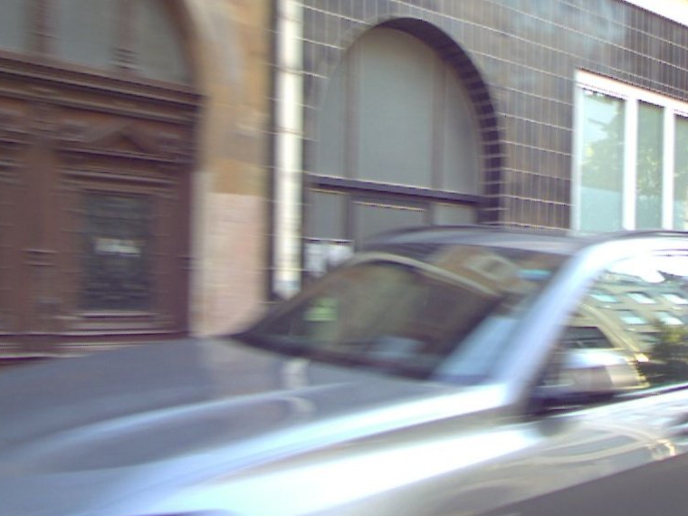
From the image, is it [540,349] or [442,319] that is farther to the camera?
[442,319]

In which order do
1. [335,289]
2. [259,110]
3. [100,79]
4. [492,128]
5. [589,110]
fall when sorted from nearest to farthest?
[335,289]
[100,79]
[259,110]
[492,128]
[589,110]

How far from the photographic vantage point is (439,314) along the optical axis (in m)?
4.56

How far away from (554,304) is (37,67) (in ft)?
14.1

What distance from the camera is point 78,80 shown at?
6.24 m

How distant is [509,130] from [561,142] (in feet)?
2.59

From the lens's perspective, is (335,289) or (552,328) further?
(335,289)

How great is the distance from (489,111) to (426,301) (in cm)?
444

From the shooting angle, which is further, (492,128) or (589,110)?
(589,110)

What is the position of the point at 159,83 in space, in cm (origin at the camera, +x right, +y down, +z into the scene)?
(-130, -119, 659)

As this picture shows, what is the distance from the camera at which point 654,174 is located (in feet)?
33.6

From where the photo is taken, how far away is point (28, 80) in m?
6.11

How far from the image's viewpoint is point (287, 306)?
13.1 feet

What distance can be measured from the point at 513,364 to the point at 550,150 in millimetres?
6627

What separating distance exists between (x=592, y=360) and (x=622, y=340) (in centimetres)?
11

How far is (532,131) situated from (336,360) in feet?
20.7

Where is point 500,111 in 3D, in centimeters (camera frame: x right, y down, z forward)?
(152, -134, 860)

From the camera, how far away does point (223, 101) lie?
6807mm

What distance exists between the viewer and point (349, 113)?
785cm

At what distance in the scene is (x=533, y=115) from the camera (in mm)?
8889

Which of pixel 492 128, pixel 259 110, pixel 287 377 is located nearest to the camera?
pixel 287 377

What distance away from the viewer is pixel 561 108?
9.15 metres

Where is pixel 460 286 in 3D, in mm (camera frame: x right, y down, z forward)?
(615, 144, 4661)
